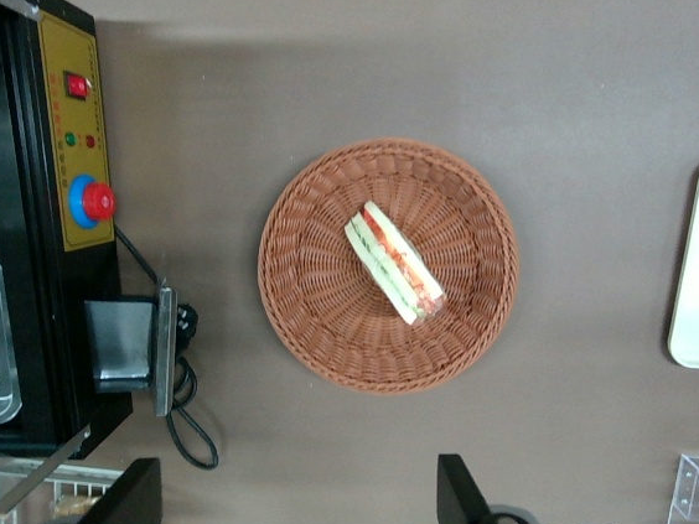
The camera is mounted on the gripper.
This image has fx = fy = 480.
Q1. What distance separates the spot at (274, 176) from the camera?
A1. 59.0 centimetres from the camera.

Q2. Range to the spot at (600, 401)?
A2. The depth is 61.0 centimetres.

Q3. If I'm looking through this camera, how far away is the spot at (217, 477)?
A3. Roughly 66.2 centimetres from the viewpoint.

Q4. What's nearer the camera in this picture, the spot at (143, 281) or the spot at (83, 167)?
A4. the spot at (83, 167)

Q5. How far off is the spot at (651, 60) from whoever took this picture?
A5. 54.0 centimetres from the camera.

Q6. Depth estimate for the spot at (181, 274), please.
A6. About 61.7 centimetres from the camera.

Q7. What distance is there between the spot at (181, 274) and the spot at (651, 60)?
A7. Somewhere around 61.7 centimetres.

